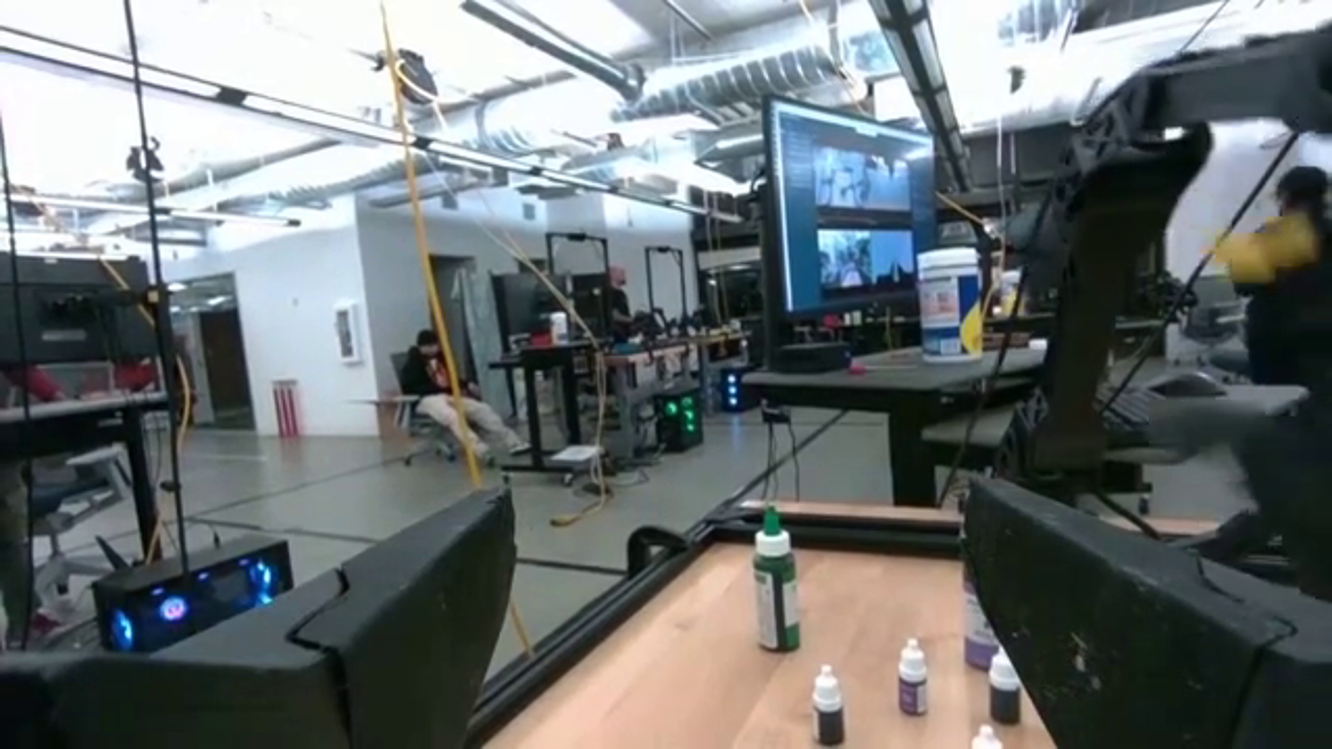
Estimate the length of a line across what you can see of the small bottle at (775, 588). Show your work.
Real size ≈ 11.7 cm
Edges: (770, 506), (780, 649)
Size in pixels = √((780 - 770)² + (649 - 506)²) = 143 px
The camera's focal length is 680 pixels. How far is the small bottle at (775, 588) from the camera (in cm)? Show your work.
Depth = focal length × real size / size in pixels = 680 × 11.7 / 143 = 55.6 cm
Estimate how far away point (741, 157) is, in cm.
547.1
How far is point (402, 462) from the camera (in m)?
5.07
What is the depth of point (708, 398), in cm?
570.4
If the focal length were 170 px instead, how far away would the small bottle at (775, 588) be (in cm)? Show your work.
Depth = focal length × real size / size in pixels = 170 × 11.7 / 143 = 13.9 cm
